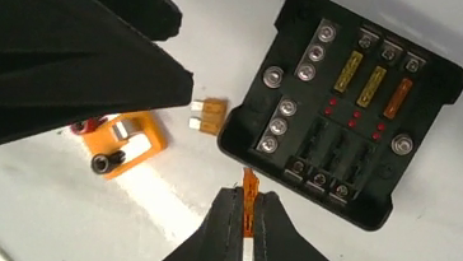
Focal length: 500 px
* **object width the black fuse box (inches):** 3.3
* **range the black fuse box at (x=344, y=102) to the orange strip at (x=405, y=85) (inches):** 1.1
